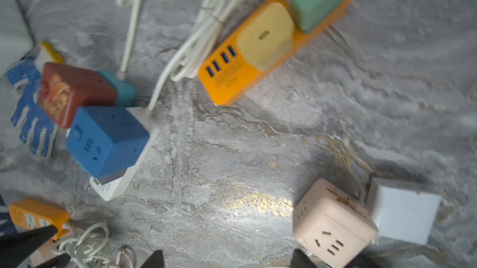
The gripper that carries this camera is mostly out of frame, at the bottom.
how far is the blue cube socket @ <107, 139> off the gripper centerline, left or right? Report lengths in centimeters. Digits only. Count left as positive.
13.5
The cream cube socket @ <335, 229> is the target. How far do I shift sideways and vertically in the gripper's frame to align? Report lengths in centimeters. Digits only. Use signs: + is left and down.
-9.9, 5.1
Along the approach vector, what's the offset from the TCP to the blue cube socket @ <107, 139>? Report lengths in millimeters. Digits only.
128
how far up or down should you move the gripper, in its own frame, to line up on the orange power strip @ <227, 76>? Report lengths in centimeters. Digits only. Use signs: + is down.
-6.8
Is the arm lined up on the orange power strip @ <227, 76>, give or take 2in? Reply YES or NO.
NO
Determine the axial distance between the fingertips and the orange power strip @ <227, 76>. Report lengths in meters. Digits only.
0.156
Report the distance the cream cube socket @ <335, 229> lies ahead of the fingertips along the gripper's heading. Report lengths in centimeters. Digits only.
6.9
